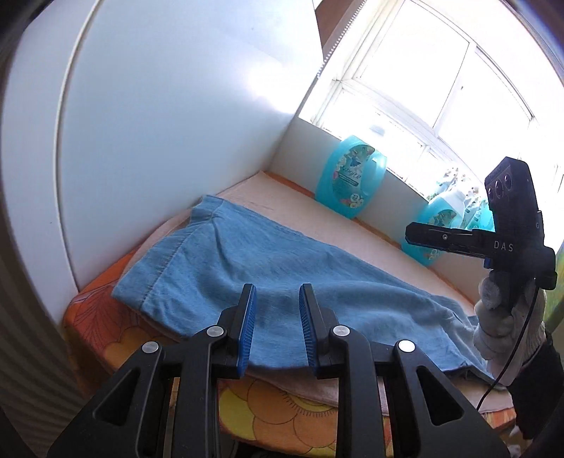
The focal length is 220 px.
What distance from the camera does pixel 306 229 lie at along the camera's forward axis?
0.398 m

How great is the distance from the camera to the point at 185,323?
140mm

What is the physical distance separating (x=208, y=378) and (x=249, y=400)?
4.76 inches

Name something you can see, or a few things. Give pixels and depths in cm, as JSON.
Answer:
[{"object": "patterned cloth", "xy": [268, 405], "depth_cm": 13.3}]

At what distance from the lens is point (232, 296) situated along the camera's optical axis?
0.184 meters

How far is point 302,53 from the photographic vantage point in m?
0.322

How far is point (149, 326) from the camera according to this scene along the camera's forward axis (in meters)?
0.138

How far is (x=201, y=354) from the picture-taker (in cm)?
6.1

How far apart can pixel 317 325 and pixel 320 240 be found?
12.50 inches

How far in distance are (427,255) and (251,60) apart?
0.713 metres

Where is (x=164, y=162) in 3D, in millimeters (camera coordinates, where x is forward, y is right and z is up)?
(189, -114, 71)

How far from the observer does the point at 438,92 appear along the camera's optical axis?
3.056 ft

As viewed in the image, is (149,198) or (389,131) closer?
(149,198)

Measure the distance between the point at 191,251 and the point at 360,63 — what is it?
1.487 metres

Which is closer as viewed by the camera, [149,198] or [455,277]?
[149,198]

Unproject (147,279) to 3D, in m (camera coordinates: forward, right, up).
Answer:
(0.150, -0.106, -0.037)

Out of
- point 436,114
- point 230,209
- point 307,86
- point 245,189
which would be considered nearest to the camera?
point 230,209

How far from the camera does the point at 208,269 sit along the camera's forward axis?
0.197 meters
